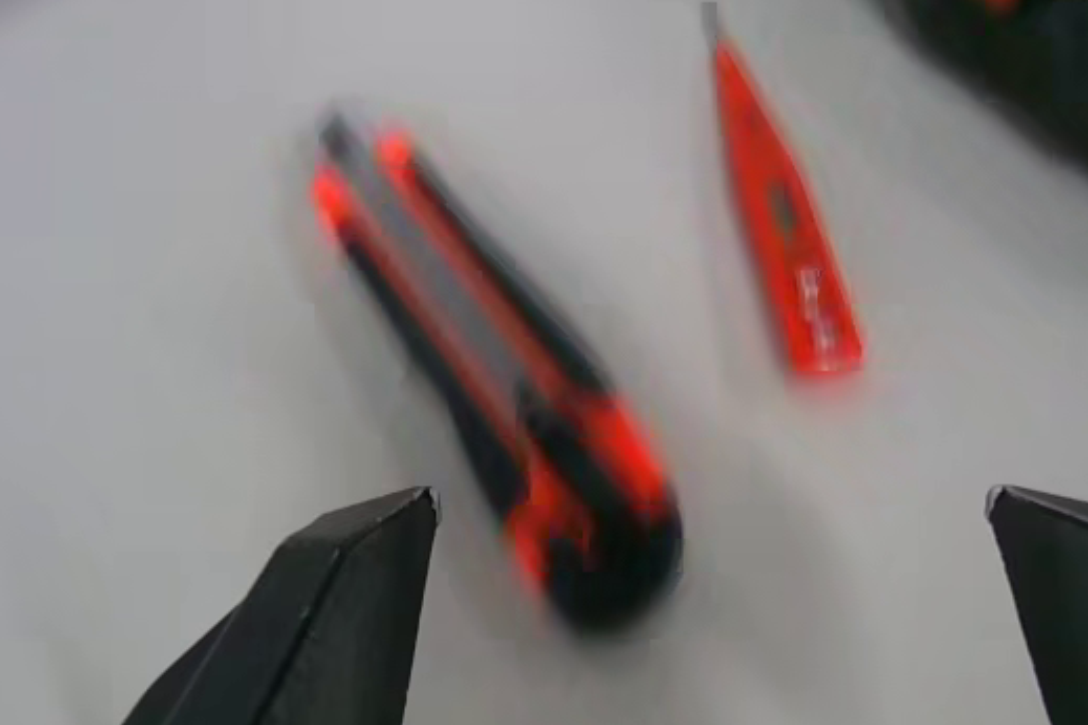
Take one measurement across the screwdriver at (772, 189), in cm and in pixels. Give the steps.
Real span ~ 1.8 cm
Endpoints: (736, 201), (802, 180)
Apparent span = sqrt((802 - 736)**2 + (201 - 180)**2) = 69 px
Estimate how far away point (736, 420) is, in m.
0.187
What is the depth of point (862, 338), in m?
0.195
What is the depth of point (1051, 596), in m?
0.090
